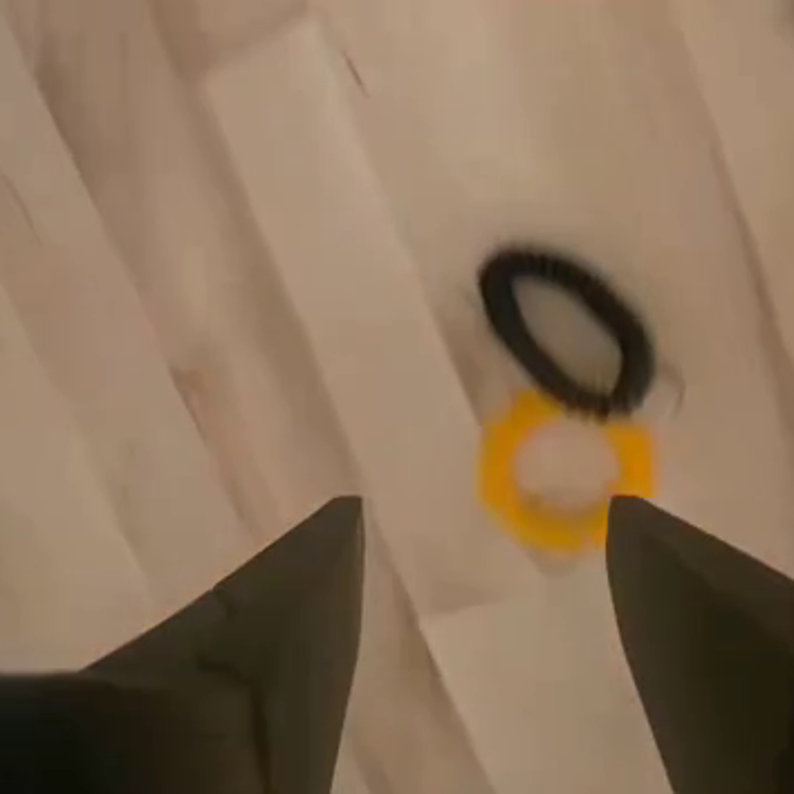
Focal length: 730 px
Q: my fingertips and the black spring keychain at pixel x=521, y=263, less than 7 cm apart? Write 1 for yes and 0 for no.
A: 0
